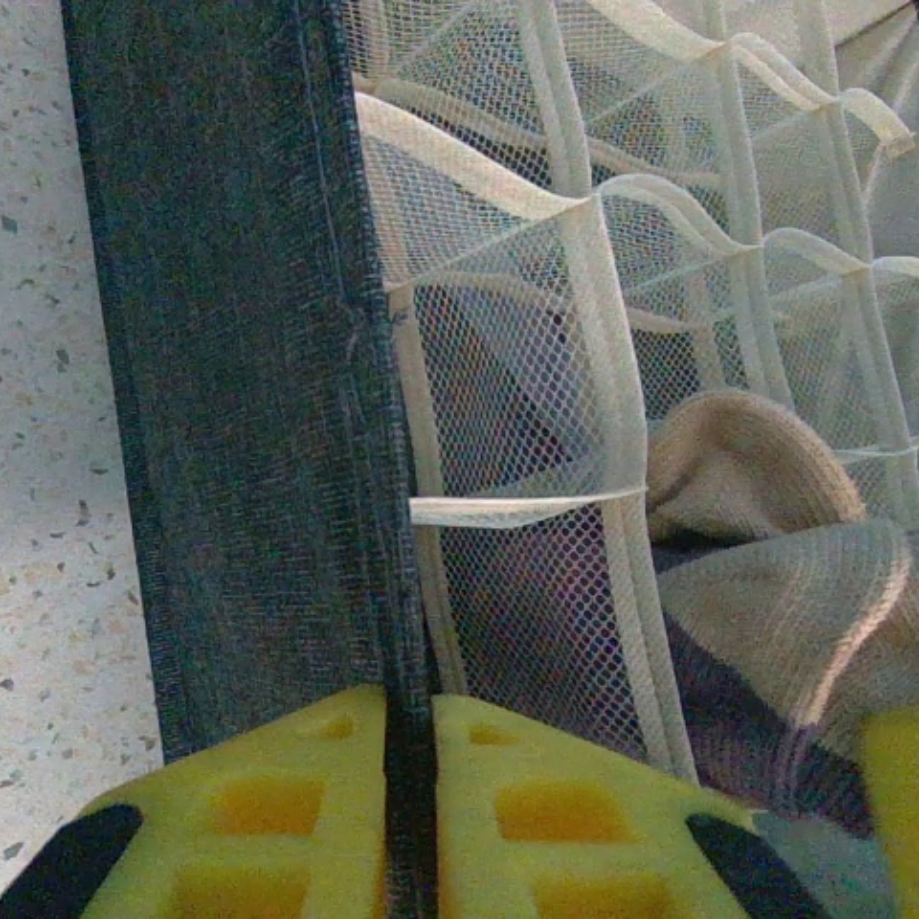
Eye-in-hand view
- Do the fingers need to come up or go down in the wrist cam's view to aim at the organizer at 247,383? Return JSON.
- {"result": "up"}
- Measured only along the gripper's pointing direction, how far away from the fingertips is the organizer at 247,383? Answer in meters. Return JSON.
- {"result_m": 0.045}
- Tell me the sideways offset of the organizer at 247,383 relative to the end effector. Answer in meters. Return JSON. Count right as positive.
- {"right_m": -0.027}
